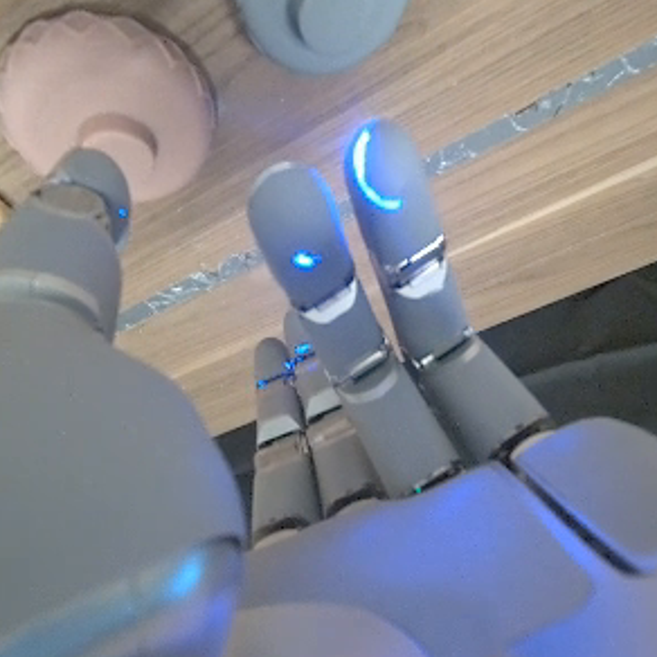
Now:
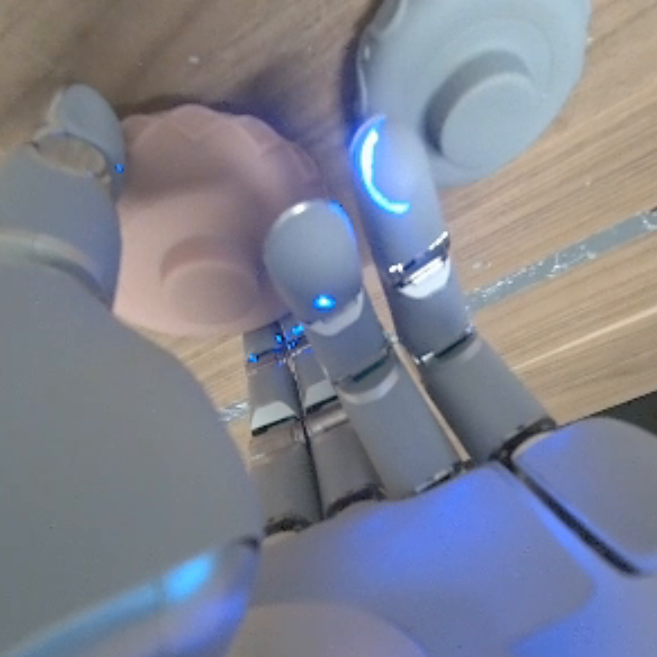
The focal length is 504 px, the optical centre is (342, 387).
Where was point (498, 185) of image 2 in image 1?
[375, 81]
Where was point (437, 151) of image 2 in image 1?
[301, 40]
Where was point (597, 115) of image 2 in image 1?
[450, 20]
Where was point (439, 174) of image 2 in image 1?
[309, 62]
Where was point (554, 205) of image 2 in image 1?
[429, 103]
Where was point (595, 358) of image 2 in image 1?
[496, 260]
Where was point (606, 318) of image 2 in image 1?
[498, 218]
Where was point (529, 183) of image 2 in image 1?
[403, 80]
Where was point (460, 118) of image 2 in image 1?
[310, 10]
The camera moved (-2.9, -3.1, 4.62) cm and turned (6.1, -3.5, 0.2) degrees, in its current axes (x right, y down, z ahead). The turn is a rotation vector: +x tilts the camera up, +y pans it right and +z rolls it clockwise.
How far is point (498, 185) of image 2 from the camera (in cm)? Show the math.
Same point in image 1: (375, 81)
Lens distortion: small, but non-square pixels can throw off triangulation
Depth ≈ 18.3 cm
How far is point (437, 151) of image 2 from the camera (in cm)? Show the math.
Same point in image 1: (301, 40)
Lens distortion: small, but non-square pixels can throw off triangulation
Depth ≈ 13.7 cm
